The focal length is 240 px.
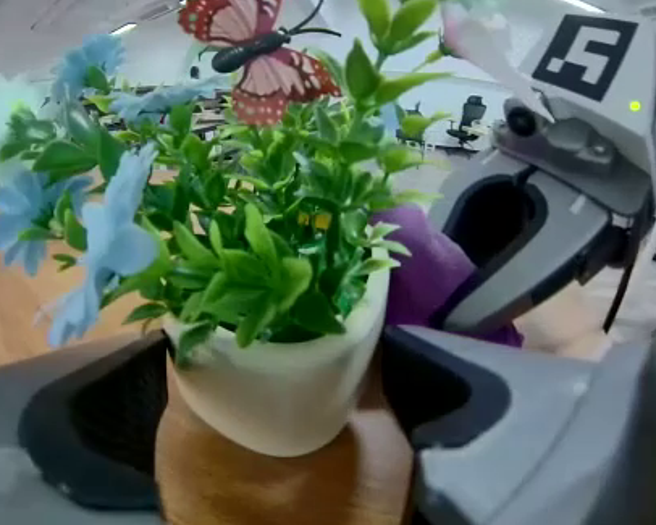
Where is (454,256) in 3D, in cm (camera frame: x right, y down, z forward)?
(6.5, -0.2, 12.4)

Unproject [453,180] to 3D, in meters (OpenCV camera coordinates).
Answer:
(0.091, -0.054, 0.165)

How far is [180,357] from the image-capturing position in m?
0.097

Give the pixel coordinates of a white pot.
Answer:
(281, 380)

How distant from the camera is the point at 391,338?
11.1cm

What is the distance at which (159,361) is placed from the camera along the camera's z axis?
0.086 meters

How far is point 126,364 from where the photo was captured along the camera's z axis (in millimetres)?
66

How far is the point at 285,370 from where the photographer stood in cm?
9.9

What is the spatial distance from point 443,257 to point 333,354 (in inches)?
2.75

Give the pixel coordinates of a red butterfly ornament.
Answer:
(254,37)

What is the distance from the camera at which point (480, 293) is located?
0.117 m

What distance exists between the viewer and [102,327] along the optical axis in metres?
0.134

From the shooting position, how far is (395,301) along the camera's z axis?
5.33 inches
